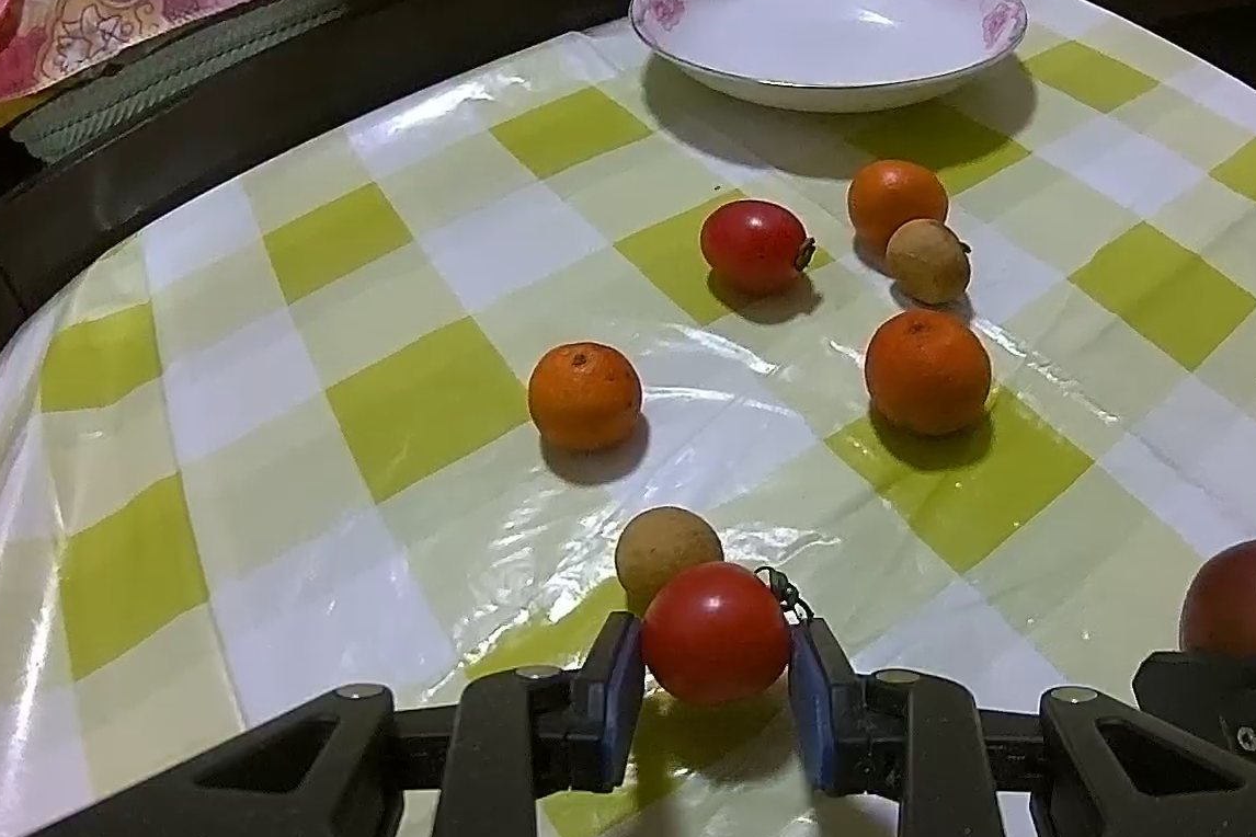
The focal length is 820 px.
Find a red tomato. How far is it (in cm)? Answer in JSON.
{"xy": [711, 626], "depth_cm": 14.3}
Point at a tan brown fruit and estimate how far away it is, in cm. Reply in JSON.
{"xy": [663, 542], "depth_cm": 17.6}
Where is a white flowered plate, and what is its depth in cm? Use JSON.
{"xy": [809, 18], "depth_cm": 37.3}
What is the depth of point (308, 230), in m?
0.301
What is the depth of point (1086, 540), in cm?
19.3
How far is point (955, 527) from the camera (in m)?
0.199
